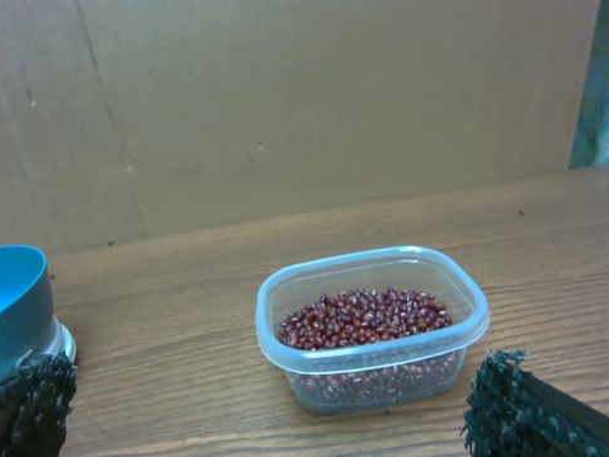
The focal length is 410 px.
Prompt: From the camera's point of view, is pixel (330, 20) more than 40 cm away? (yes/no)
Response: Yes

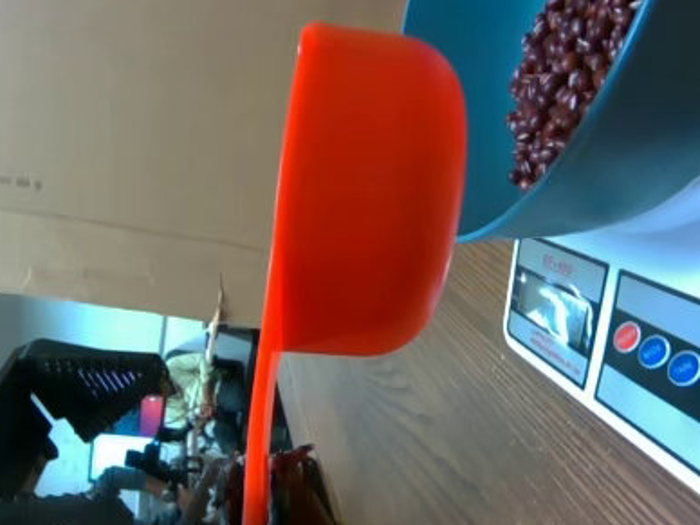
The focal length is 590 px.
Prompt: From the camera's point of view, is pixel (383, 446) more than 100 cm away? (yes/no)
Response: No

